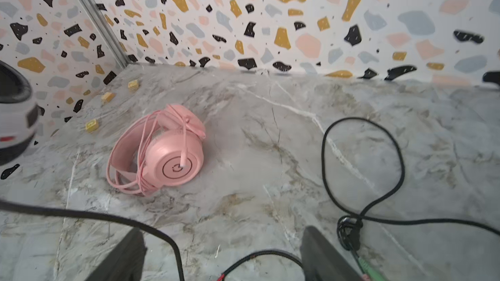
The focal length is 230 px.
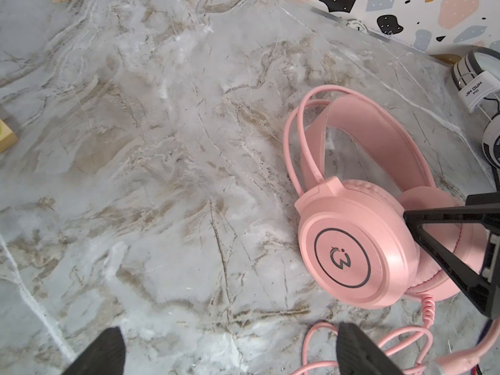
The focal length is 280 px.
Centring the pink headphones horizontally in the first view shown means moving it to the right.
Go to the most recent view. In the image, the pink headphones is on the right.
